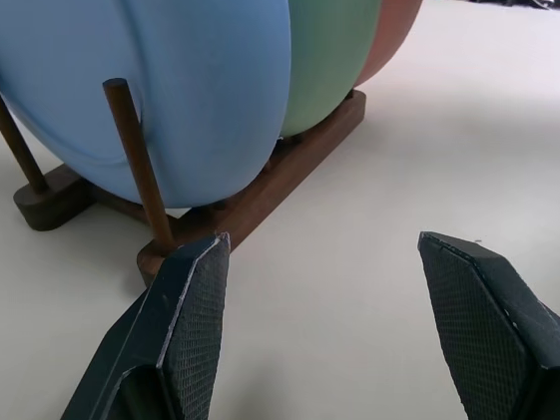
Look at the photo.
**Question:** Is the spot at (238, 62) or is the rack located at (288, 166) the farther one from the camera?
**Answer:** rack located at (288, 166)

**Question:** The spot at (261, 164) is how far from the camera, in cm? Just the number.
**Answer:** 15.8

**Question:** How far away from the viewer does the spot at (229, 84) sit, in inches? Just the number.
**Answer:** 4.7

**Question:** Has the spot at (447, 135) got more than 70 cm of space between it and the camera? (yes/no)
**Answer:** No

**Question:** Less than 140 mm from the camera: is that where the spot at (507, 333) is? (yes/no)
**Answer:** Yes

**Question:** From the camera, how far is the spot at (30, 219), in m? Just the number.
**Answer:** 0.216

